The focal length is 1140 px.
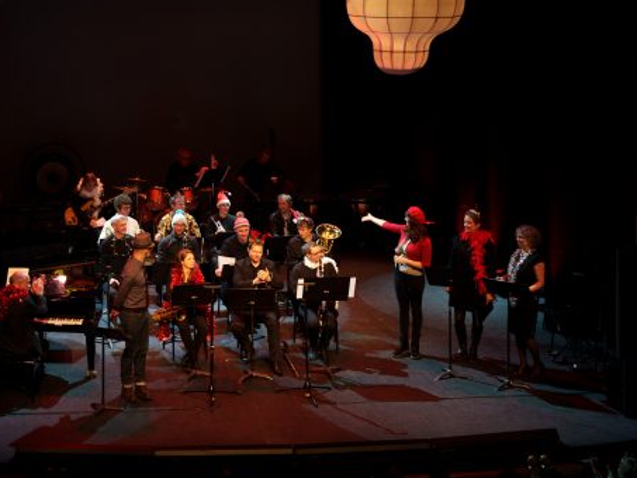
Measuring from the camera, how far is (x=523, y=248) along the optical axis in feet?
37.2

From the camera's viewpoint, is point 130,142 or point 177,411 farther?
point 130,142

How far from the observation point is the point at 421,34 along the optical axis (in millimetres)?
8920

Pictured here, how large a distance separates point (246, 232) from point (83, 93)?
22.8 feet

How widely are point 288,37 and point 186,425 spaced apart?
10157mm

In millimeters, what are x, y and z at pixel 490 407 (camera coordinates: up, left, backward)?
(-1565, -1597, -10624)

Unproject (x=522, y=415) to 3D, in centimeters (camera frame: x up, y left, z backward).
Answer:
(-161, -185, -1039)

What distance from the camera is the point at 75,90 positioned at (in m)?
18.4

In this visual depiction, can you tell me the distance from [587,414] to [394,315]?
13.0 ft

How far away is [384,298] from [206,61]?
5.91 metres

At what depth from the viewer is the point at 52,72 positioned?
18312mm

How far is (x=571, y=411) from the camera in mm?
10588

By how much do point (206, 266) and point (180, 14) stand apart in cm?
621

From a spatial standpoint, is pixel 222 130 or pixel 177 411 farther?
pixel 222 130

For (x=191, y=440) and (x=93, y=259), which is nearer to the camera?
(x=191, y=440)

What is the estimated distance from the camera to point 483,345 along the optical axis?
41.9 ft

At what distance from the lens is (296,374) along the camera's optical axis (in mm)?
11494

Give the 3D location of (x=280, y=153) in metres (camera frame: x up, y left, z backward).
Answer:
(1.43, 0.64, -19.08)

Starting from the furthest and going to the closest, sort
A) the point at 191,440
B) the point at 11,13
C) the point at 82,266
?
the point at 11,13, the point at 82,266, the point at 191,440

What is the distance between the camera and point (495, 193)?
1527 centimetres

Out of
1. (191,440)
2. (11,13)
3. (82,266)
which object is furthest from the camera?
(11,13)

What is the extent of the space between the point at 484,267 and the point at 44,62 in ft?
30.9

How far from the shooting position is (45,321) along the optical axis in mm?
10954
